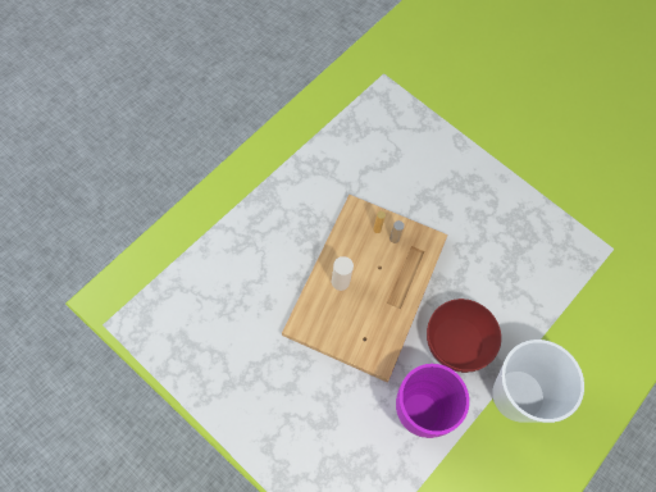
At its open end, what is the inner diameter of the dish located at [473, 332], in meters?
0.077
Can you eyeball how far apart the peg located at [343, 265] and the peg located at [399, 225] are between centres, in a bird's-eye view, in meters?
0.083
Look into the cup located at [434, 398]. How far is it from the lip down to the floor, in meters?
0.077
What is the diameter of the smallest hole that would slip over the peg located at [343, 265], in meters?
0.021
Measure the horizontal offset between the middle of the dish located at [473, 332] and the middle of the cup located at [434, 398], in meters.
0.089
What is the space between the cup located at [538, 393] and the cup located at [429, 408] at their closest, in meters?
0.036
